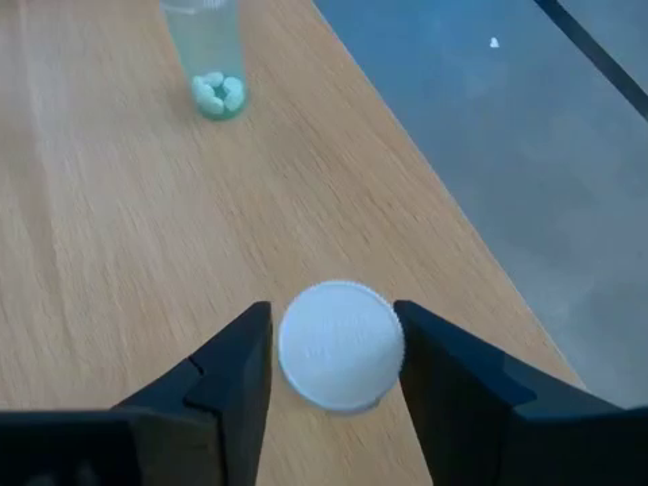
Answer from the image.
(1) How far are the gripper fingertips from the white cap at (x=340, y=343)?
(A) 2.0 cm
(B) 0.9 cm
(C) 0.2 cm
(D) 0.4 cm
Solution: (A)
